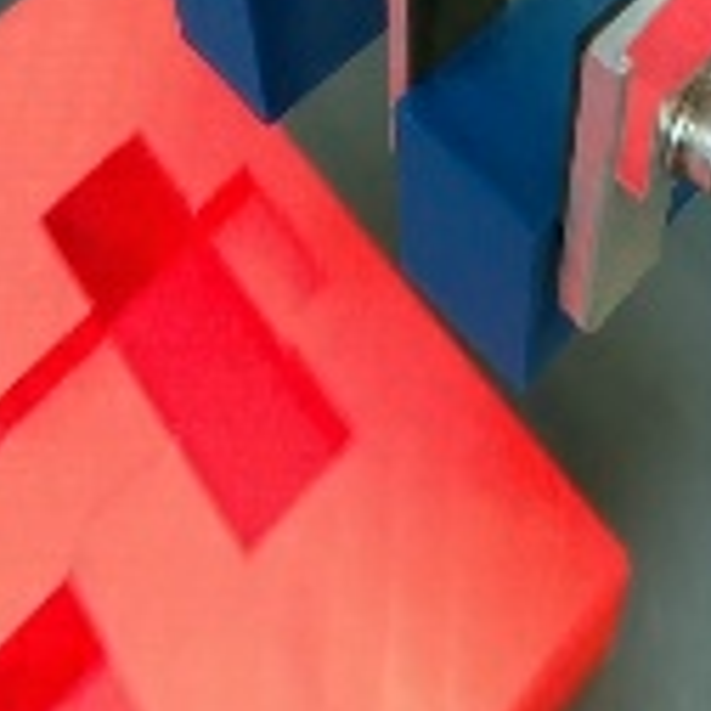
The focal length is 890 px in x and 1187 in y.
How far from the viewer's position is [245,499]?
0.877 feet

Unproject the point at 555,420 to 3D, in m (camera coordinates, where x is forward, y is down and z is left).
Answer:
(0.268, 0.015, -0.062)

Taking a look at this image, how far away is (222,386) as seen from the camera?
28.5cm

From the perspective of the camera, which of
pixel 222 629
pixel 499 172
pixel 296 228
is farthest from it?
pixel 296 228

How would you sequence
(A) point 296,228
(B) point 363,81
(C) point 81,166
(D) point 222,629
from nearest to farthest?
(D) point 222,629, (A) point 296,228, (C) point 81,166, (B) point 363,81

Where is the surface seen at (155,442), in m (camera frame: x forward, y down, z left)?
(0.239, 0.017, 0.052)

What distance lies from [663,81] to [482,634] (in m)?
0.119

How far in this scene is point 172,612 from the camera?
0.689ft

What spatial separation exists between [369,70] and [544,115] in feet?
0.687

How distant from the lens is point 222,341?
0.291 metres

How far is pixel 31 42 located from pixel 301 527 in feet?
0.515

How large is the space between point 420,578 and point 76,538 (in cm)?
9.0

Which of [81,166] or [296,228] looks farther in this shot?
[81,166]

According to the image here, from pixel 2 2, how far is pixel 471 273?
1.007ft

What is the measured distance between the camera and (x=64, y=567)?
9.06 inches

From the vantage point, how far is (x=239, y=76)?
0.175 metres

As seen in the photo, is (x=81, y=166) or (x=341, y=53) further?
(x=81, y=166)

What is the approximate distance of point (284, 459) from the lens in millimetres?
271

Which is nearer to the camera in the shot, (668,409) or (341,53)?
(341,53)

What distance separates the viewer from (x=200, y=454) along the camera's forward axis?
277 mm

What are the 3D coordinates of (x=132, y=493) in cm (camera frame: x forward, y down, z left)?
(22.4, 2.5, 5.4)

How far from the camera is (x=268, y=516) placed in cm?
26.4
